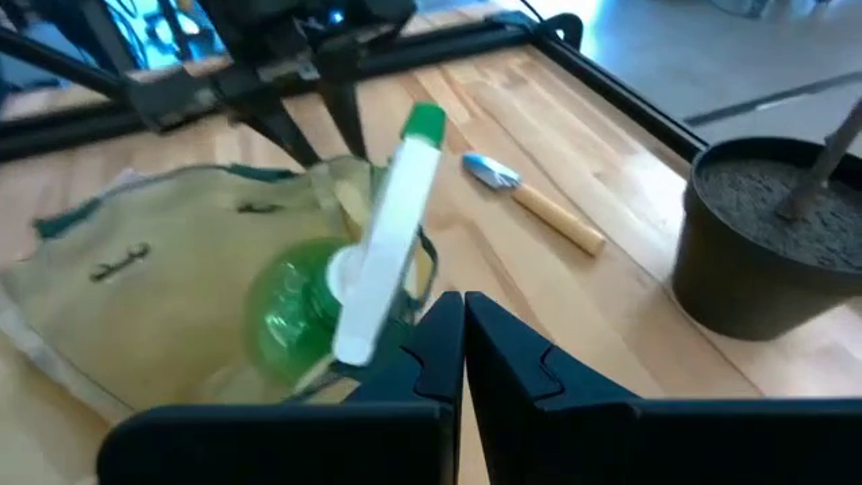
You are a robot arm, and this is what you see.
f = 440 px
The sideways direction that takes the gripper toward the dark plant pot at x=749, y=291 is right.
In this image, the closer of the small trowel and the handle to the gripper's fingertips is the handle.
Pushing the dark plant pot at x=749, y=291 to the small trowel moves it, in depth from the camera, farther
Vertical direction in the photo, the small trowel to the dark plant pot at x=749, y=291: down.
